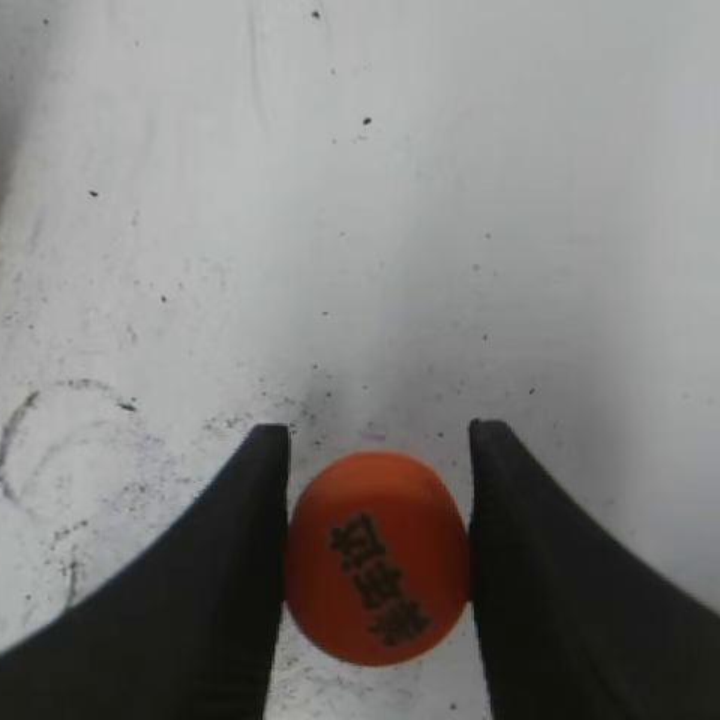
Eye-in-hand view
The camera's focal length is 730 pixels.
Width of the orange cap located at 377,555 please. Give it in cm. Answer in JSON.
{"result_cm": 2.7}
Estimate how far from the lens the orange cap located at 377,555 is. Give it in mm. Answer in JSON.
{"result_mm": 107}
